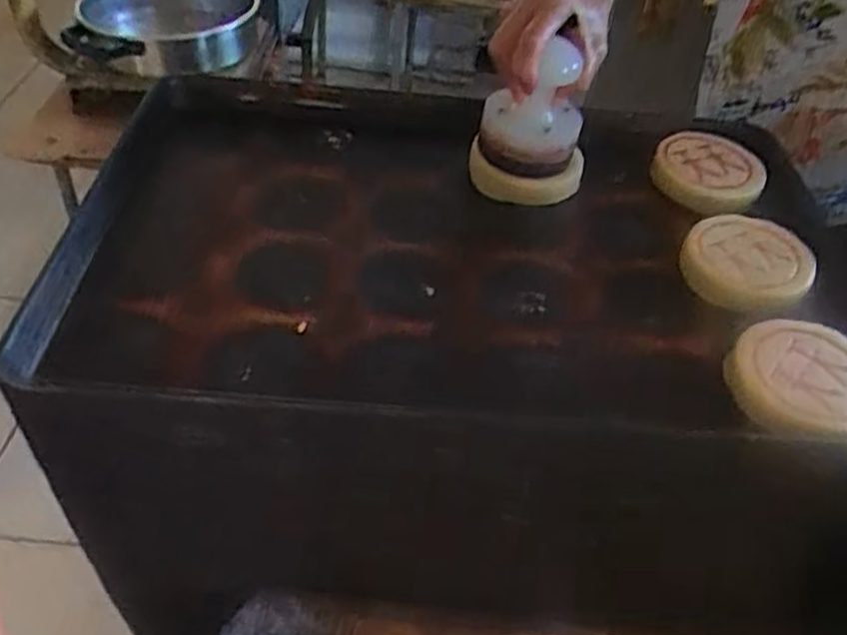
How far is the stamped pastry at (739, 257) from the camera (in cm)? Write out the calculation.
Edges: (678, 262), (816, 262)
Real size ≈ 11.0 cm
Apparent size = 816 − 678 = 138 px
Focal length ≈ 750 px
Depth = focal length × real size / apparent size = 750 × 11.0 / 138 = 59.8 cm
